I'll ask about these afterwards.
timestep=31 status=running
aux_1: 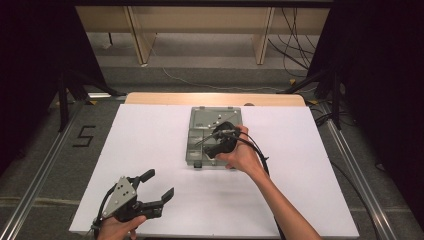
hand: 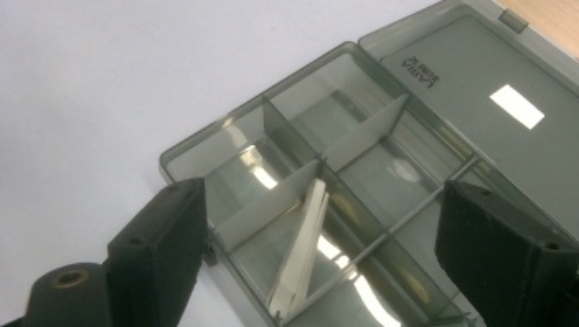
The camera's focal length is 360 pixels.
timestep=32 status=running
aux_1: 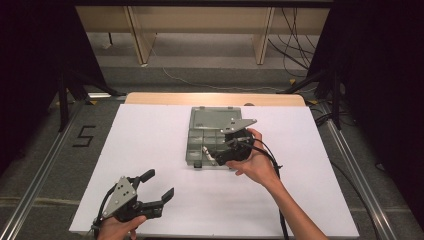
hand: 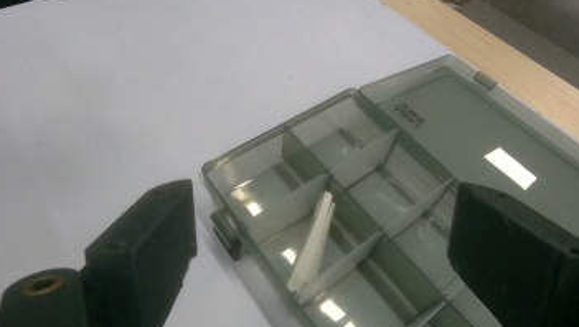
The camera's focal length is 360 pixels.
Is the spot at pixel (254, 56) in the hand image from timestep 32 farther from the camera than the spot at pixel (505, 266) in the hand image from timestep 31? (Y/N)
Y
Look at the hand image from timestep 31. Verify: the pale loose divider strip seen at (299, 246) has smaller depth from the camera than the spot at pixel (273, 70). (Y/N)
Y
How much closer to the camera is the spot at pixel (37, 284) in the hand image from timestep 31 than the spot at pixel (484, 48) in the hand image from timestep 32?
333mm
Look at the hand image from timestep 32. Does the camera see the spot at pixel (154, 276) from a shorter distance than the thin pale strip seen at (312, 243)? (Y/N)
Y
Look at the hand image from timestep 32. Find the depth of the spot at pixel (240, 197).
252mm
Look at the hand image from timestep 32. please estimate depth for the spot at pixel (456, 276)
229mm
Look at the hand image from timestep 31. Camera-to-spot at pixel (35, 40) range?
255mm
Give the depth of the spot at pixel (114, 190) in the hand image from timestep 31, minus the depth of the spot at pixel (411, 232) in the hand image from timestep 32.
-37mm
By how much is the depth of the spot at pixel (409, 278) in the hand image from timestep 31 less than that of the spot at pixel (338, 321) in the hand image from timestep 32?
40mm
